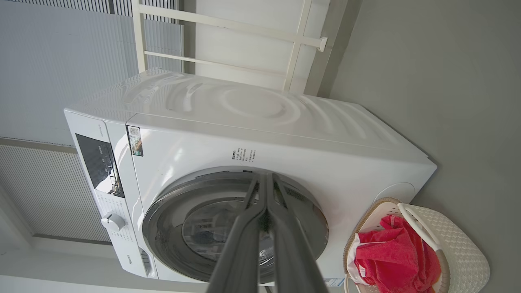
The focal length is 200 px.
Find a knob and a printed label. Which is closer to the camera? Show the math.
Knob: pixel (112, 222), depth ≈ 51.5 cm
Printed label: pixel (134, 133), depth ≈ 38.5 cm
Depths: 38.5 < 51.5
Closer: printed label
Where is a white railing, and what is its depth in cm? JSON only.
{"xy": [299, 42], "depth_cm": 112.3}
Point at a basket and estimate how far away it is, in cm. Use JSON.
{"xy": [465, 269], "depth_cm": 31.0}
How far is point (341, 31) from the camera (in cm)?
97.2
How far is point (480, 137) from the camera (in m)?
0.389
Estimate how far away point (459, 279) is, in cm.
29.7
